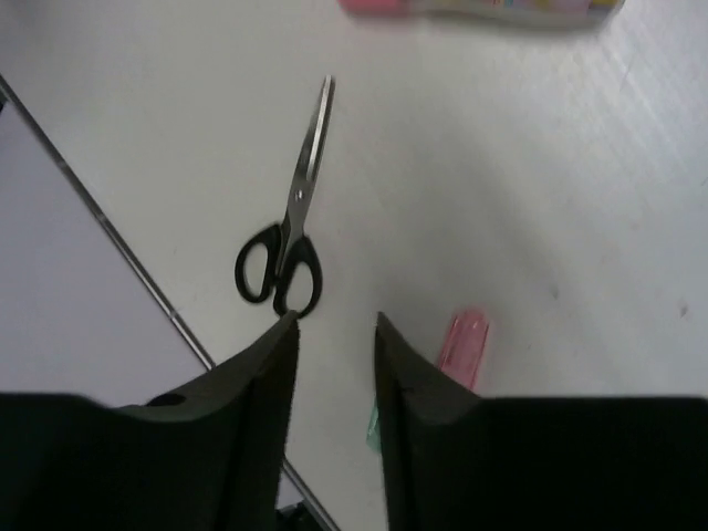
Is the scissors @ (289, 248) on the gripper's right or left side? My answer: left.
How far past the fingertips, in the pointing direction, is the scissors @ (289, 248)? 11.2 centimetres ahead.
